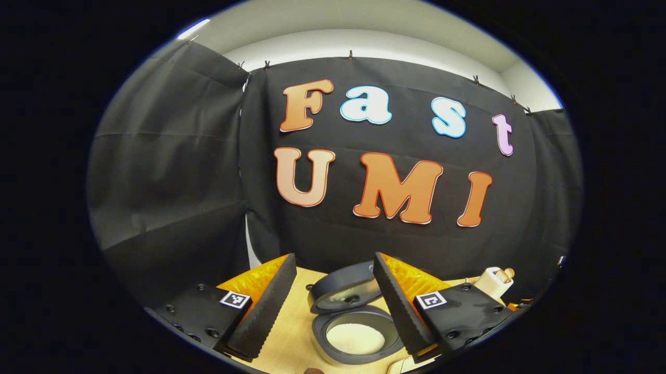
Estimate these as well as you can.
- less depth (the surface at (407, 167) vs the surface at (248, 148)): The surface at (407, 167)
- less depth (the surface at (420, 284) vs the surface at (278, 75)): The surface at (420, 284)
- point-to-point distance the surface at (227, 94)–the surface at (298, 167): 67 cm
- the surface at (227, 94) z-depth: 65 cm
